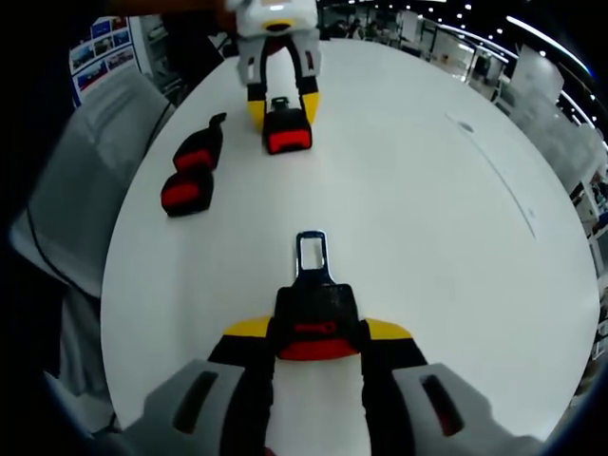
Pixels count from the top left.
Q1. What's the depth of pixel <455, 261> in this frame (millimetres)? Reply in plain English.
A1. Measured from the camera, pixel <455, 261> is 144 mm away.

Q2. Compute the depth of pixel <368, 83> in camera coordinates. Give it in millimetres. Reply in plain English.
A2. In this image, the depth of pixel <368, 83> is roughly 346 mm.

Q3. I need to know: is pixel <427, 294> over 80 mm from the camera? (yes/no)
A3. Yes

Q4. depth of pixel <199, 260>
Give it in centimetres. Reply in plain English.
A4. The estimated depth of pixel <199, 260> from the camera is 14.9 cm.

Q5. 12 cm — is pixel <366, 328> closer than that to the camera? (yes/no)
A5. Yes

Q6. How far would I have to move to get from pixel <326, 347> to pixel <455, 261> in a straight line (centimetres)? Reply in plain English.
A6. The actual distance between pixel <326, 347> and pixel <455, 261> is close to 13.4 cm.

